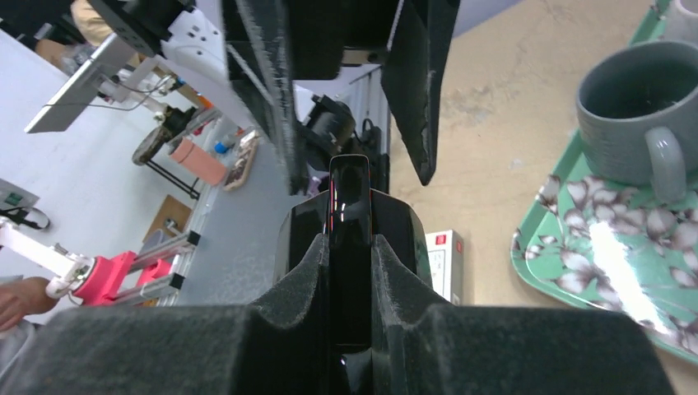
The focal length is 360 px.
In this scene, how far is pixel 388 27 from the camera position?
20.0 cm

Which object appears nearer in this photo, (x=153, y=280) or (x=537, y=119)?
(x=537, y=119)

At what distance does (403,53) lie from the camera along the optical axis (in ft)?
0.57

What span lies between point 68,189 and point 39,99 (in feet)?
1.99

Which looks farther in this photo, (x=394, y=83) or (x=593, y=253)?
(x=593, y=253)

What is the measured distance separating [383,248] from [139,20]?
44.8 centimetres

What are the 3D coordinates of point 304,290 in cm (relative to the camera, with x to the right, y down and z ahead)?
(-1.2, 2.1, 8.6)

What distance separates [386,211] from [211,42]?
1.314 ft

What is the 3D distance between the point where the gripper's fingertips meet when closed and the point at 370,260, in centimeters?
2.7

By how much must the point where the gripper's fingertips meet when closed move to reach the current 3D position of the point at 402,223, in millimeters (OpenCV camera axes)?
(22, -6, 7)

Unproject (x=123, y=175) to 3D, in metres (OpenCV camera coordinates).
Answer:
(-1.658, -0.197, 2.527)

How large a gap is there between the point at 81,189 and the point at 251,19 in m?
2.80

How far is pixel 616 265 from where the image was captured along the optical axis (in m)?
0.31

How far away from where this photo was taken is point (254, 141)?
3.018 ft

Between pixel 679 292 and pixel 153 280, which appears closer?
pixel 679 292

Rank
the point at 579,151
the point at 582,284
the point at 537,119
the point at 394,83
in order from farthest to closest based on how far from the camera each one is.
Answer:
the point at 537,119, the point at 579,151, the point at 582,284, the point at 394,83

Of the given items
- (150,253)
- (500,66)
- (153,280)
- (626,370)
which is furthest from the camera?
(150,253)

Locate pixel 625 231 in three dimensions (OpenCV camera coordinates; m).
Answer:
(0.242, 0.025, 0.317)

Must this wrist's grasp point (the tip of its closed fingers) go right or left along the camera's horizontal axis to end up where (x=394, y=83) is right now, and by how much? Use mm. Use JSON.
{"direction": "right", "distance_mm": 22}

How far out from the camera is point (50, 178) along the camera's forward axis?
2.20 m

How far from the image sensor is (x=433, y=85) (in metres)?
0.16

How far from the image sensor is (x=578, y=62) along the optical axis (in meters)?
0.45

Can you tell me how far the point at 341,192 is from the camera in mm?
133

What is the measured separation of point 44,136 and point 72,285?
1.95 m

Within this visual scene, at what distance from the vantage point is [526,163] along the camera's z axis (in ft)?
1.39

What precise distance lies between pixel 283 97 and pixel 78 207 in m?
2.77

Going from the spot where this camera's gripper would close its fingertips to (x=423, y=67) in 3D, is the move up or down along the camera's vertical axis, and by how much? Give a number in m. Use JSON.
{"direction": "up", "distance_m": 0.075}
